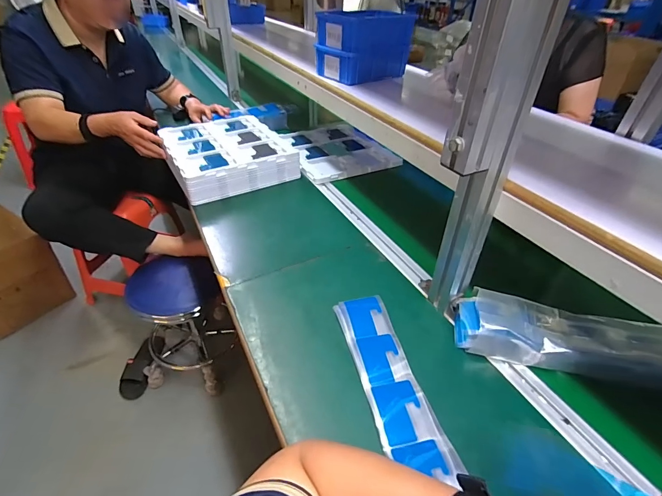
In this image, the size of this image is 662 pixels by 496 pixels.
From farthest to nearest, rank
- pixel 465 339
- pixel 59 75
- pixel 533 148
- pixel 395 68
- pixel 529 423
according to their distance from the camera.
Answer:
pixel 59 75
pixel 395 68
pixel 533 148
pixel 465 339
pixel 529 423

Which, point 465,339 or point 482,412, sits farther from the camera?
point 465,339

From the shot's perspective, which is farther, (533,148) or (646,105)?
(533,148)

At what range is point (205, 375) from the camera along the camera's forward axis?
45.30 inches

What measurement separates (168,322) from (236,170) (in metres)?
0.557

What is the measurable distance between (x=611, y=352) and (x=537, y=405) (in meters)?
0.118

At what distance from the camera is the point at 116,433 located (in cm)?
110.0

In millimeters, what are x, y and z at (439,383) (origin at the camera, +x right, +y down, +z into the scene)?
(154, 194, 496)

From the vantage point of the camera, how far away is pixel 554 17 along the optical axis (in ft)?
1.061

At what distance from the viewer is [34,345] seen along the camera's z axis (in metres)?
1.300

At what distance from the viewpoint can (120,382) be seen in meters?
1.192

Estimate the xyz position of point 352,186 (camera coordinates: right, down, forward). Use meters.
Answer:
(0.055, -0.157, 0.882)

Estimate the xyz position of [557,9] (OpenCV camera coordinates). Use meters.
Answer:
(0.209, -0.220, 0.319)

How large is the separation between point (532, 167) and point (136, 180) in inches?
51.94

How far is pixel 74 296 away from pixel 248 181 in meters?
1.159

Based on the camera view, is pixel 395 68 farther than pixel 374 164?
No

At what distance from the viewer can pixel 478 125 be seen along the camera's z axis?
0.357 metres

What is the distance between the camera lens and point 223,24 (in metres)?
1.188

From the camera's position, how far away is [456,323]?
531 millimetres

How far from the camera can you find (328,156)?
966 millimetres

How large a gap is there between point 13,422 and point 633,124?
1741 millimetres

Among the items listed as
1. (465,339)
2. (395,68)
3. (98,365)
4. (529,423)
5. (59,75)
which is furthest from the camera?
(98,365)

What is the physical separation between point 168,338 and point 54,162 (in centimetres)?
69.4
